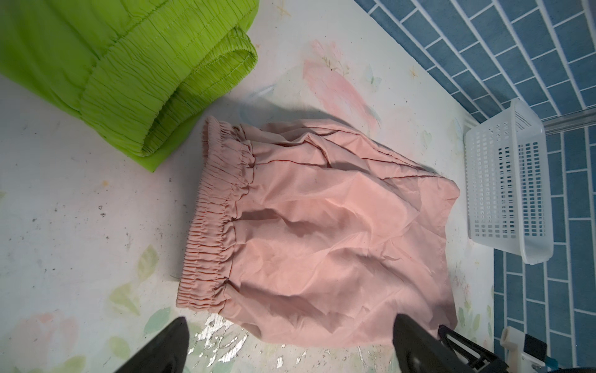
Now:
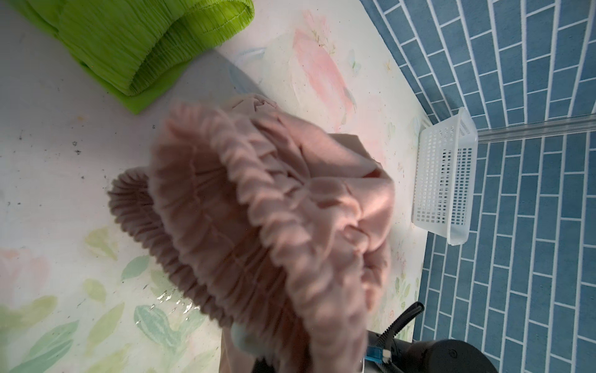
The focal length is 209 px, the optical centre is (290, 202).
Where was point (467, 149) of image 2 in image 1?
[532, 144]
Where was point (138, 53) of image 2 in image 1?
[147, 119]
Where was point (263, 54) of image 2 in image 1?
[273, 91]
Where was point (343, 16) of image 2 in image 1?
[353, 36]
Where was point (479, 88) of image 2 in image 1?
[535, 73]
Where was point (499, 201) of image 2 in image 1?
[592, 201]
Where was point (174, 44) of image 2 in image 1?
[184, 101]
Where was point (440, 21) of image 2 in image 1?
[469, 13]
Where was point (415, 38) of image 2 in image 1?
[441, 38]
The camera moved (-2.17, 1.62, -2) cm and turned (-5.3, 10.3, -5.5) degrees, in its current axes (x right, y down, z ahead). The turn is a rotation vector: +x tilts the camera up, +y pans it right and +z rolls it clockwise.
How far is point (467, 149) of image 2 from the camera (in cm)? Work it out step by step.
Match in image 1: (532, 144)
Lens distortion: small
Corrected for the turn = (532, 144) rotated by (5.3, -10.3, 5.5) degrees = (467, 153)
Parallax in y = 153 - 149 = 4 px, too small to triangulate
Depth ~ 72.8 cm
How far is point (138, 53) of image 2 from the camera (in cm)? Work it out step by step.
Match in image 1: (147, 119)
Lens distortion: small, but non-square pixels can throw off triangulation
Depth ~ 16.4 cm
